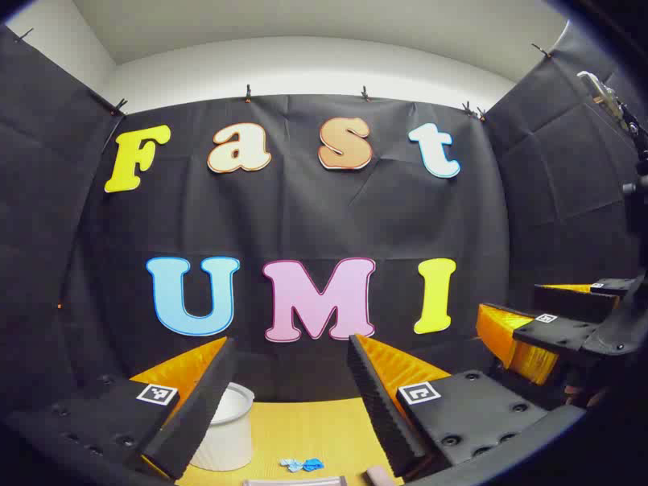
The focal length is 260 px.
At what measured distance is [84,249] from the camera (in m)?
0.736

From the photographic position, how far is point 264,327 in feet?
2.609

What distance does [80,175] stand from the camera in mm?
727

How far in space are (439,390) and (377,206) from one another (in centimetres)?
90.5

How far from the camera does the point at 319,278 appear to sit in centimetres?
85.7

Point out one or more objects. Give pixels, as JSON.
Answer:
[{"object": "white ribbed garbage bin", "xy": [225, 430]}, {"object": "small broom", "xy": [380, 478]}, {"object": "yellow worktop", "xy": [298, 426]}]

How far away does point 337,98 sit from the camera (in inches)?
40.80

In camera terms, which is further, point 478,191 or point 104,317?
point 478,191

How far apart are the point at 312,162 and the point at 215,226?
18.08 inches

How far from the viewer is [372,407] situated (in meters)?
0.088

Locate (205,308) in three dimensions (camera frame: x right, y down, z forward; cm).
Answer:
(-39.5, 26.1, 78.6)

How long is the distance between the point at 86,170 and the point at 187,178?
1.875 ft

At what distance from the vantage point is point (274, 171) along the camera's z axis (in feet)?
3.003

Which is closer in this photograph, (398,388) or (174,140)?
(398,388)

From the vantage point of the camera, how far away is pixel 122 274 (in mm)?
762

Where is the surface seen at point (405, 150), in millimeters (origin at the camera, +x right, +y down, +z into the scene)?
(361, -443, 1004)

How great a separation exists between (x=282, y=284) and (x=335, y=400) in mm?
531
